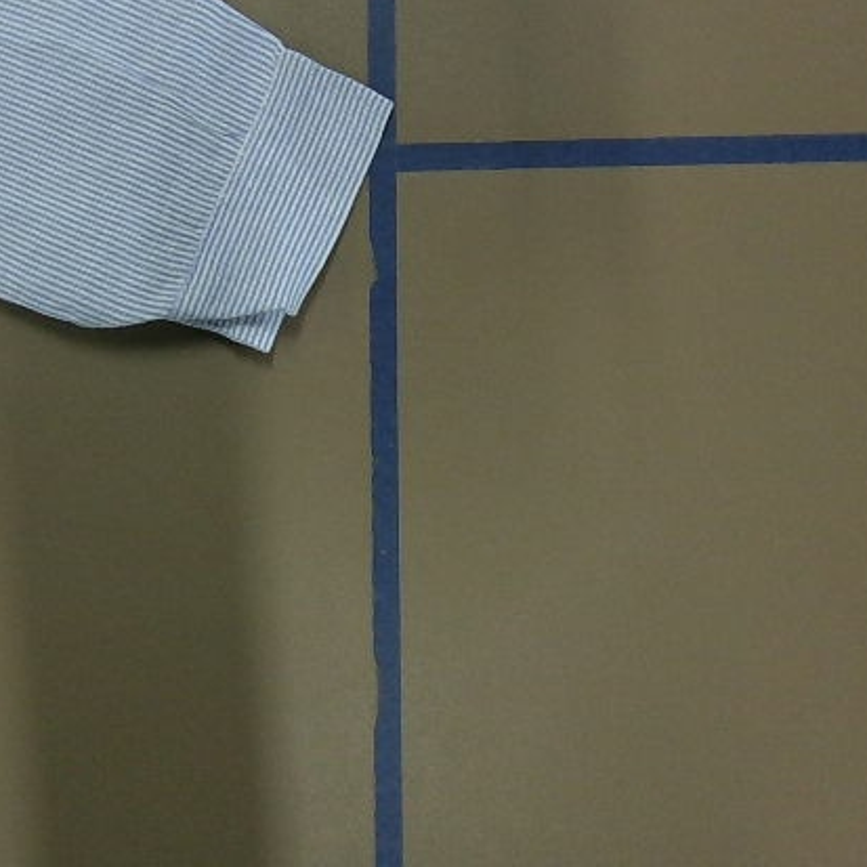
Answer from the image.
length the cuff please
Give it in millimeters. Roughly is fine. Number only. 101
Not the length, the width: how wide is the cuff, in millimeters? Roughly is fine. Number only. 43
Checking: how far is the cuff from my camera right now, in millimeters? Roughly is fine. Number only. 344
